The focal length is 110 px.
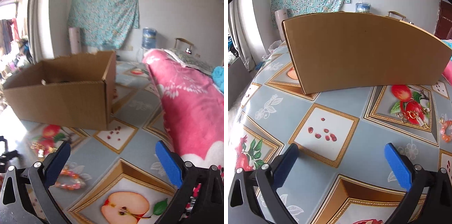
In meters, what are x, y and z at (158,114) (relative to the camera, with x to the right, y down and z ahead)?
(0.102, 0.005, 0.217)

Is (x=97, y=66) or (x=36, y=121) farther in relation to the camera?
(x=97, y=66)

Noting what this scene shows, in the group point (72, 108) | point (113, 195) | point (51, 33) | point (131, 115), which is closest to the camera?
point (113, 195)

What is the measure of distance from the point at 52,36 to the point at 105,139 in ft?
6.139

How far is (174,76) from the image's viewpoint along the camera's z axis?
13.02 inches

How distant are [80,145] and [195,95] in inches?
12.70

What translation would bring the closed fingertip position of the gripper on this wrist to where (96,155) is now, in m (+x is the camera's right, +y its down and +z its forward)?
(-0.029, 0.034, 0.035)

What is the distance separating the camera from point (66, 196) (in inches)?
4.27

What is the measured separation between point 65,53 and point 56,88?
2047 mm

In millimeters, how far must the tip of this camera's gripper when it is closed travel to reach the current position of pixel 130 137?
63

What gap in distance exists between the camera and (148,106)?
0.238 meters

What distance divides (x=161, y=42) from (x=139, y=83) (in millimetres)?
1851

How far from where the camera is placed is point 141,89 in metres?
0.294

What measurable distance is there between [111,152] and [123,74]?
30.4cm

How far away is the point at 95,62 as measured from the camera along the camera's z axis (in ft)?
0.977

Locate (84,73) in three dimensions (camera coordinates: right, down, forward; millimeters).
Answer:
(-89, -127, 323)

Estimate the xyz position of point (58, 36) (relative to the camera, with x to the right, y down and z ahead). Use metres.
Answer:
(-0.933, -1.315, 1.317)

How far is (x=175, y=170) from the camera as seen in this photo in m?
0.062

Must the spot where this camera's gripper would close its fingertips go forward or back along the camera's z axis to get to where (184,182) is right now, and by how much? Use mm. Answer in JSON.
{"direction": "back", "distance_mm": 86}

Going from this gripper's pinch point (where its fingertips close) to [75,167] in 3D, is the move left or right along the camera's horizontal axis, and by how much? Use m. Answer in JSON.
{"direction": "left", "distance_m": 0.062}

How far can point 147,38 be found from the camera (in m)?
1.370

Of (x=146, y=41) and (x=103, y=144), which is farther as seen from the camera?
(x=146, y=41)

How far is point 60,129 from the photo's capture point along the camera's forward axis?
7.98 inches

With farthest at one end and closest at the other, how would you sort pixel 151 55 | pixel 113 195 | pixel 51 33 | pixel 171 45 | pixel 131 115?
pixel 171 45 → pixel 51 33 → pixel 151 55 → pixel 131 115 → pixel 113 195

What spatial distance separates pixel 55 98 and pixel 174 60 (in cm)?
59.2

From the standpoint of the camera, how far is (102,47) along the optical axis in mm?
1613
